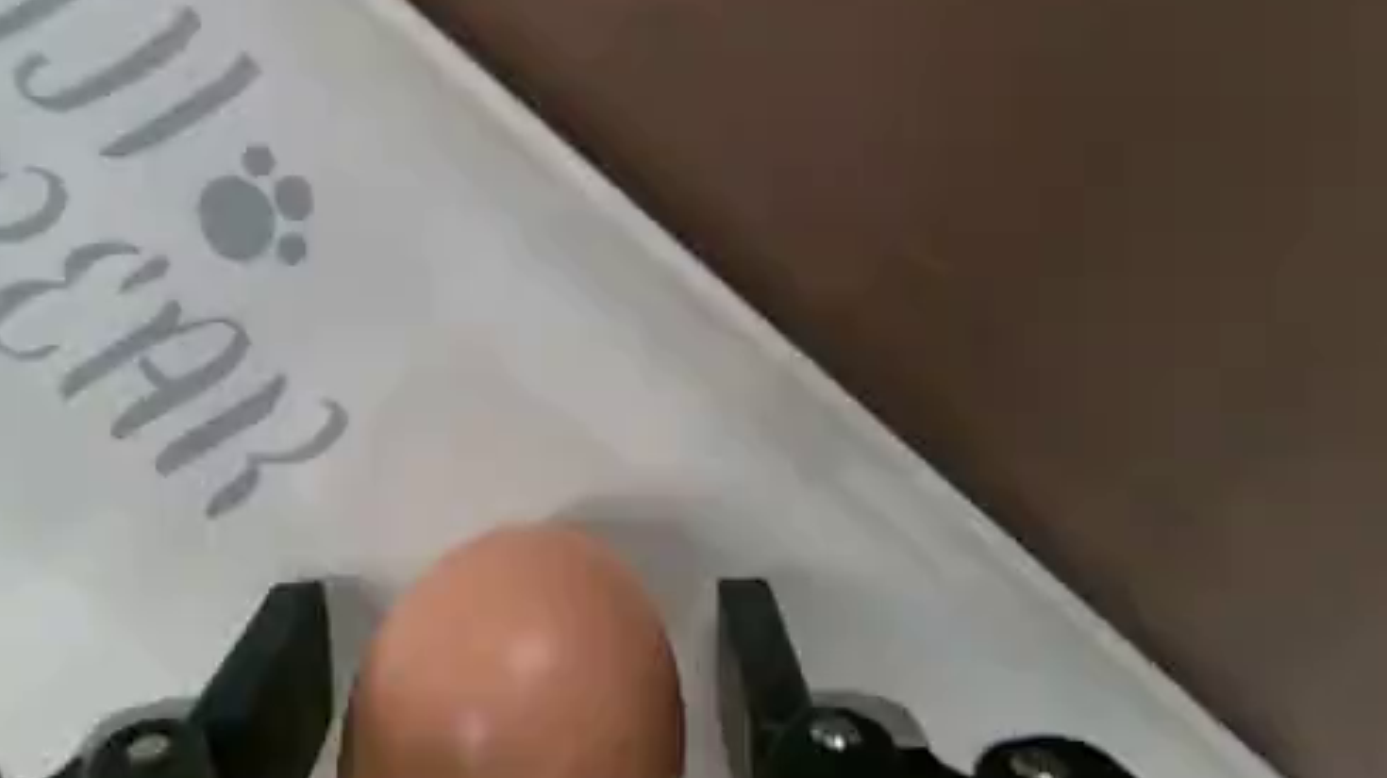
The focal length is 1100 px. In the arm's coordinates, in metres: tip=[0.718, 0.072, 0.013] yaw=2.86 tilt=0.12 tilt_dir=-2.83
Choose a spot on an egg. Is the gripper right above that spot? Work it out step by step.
Egg: at (513, 697)
Spot straight below the gripper: (529, 620)
Offset right in the image ≈ -0.003 m
Offset up in the image ≈ 0.003 m
Image right, in the arm's axes = (cos(yaw), sin(yaw)) = (cos(2.86), sin(2.86)) = (-0.961, 0.278)
Image up, in the arm's axes = (-sin(yaw), cos(yaw)) = (-0.278, -0.961)
Move = offset right × image right + offset up × image up = -0.003 × (-0.961, 0.278) + 0.003 × (-0.278, -0.961) = (0.002, -0.004) m
New position = tip + move = (0.718, 0.072) + (0.002, -0.004) = (0.720, 0.068) m
Length of the move = √(0.002² + (-0.004)²) = 0.004 m
Lined up (within 0.02 m)? 0.004 < 0.02, so yes
